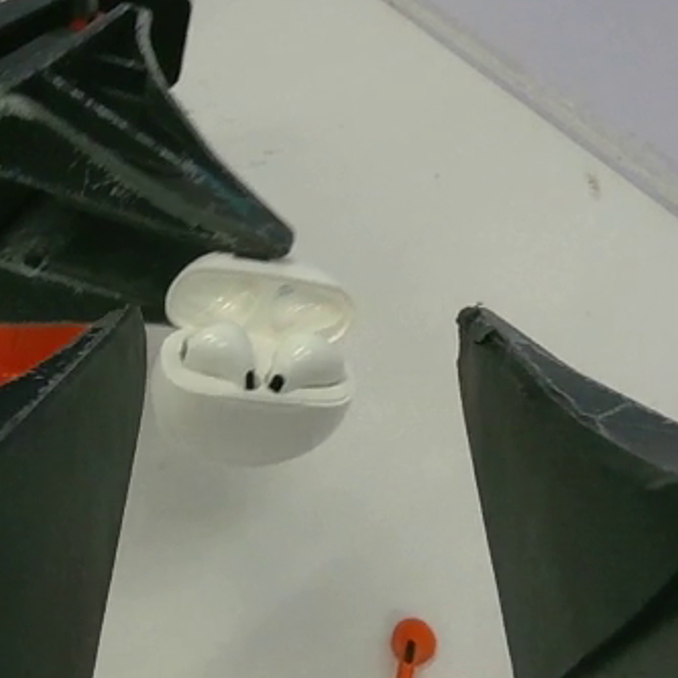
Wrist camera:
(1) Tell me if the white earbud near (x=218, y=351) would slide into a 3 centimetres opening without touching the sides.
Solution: Yes
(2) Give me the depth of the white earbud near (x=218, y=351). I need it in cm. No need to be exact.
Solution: The depth is 18 centimetres.
